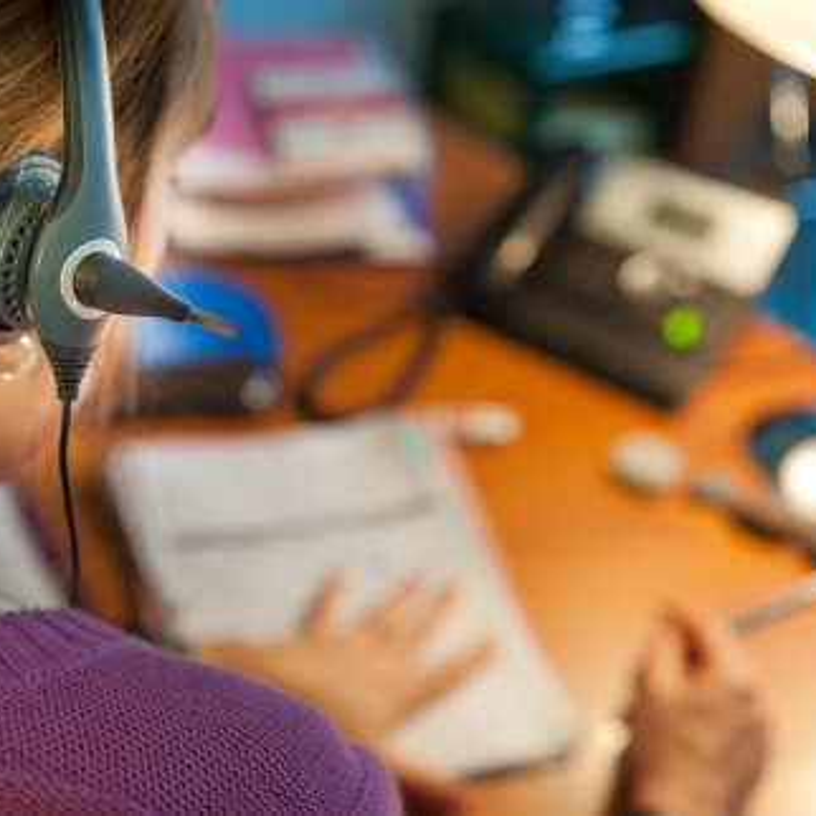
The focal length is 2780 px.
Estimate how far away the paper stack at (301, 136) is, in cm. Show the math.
Opposite edges: (179, 164), (432, 164)
True size across the line of sight ≈ 14.0 cm
Size in the image = 432 - 179 = 253 px
Depth = focal length · true size / size in the image = 2780 · 14.0 / 253 = 153.8 cm
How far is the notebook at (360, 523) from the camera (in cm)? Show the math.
Opposite edges: (110, 455), (572, 746)
True size across the line of sight ≈ 26.2 cm
Size in the image = √((572 - 110)² + (746 - 455)²) = 546 px
Depth = focal length · true size / size in the image = 2780 · 26.2 / 546 = 133.4 cm
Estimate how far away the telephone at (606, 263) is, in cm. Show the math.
Opposite edges: (511, 202), (746, 312)
True size across the line of sight ≈ 13.8 cm
Size in the image = √((746 - 511)² + (312 - 202)²) = 259 px
Depth = focal length · true size / size in the image = 2780 · 13.8 / 259 = 148.1 cm
